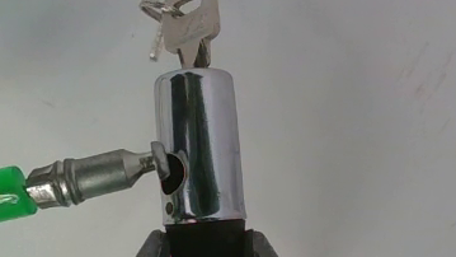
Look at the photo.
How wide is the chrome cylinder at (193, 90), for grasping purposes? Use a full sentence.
For the chrome cylinder at (193, 90), the width is 1.9 centimetres.

